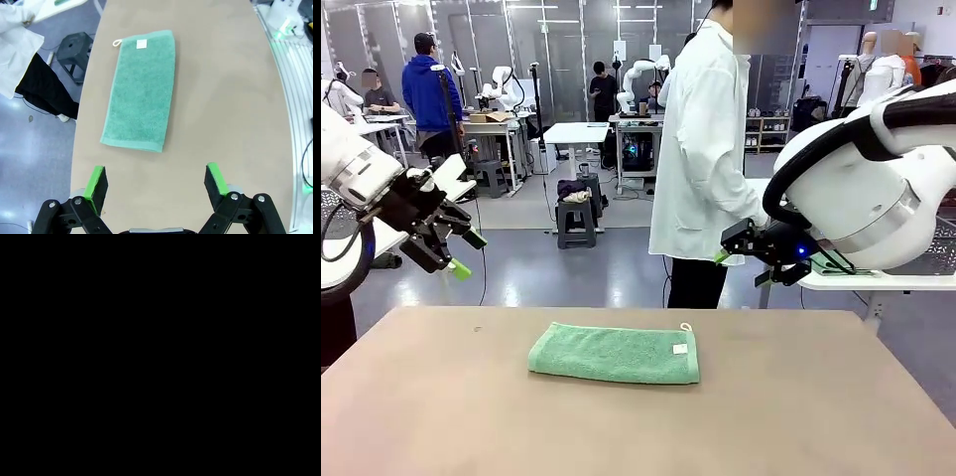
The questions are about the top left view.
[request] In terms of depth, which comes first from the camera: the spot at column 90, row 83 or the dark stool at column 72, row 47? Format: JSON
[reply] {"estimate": "spot at column 90, row 83"}
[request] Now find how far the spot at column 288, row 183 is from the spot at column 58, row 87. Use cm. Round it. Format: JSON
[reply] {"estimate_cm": 132}
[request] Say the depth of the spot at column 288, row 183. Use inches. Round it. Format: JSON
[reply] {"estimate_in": 13}
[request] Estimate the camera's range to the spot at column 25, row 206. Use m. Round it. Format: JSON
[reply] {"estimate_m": 1.37}
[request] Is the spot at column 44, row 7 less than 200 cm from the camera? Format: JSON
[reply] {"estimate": true}
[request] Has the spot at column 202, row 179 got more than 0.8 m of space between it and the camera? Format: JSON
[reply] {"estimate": false}
